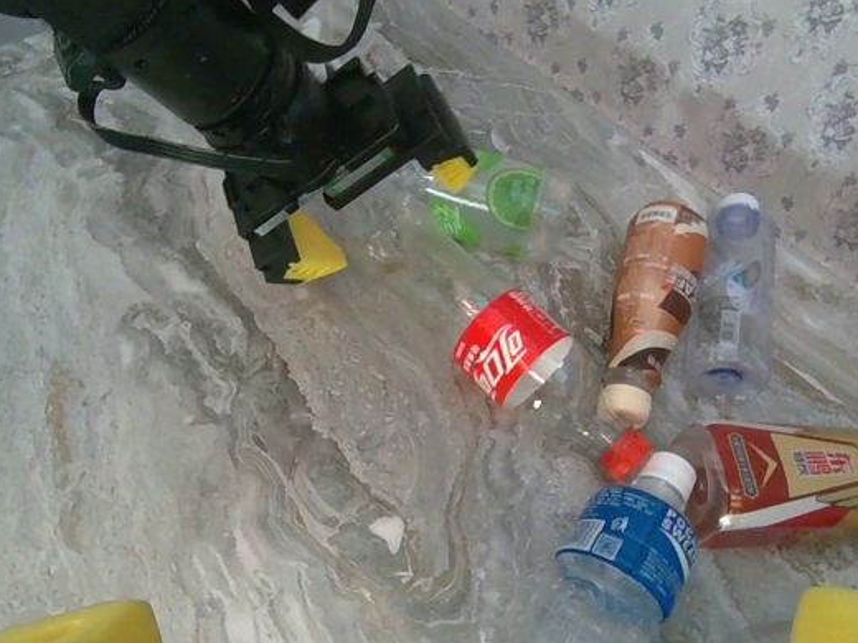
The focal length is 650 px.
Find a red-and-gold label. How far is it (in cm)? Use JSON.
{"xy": [814, 477], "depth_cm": 35.3}
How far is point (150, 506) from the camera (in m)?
0.354
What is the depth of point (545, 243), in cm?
47.6
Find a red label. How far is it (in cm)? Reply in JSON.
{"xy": [510, 347], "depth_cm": 37.6}
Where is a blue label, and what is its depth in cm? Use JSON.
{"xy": [626, 556], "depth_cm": 31.4}
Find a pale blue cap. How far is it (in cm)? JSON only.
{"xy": [738, 220], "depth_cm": 48.7}
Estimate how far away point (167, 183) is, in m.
0.479
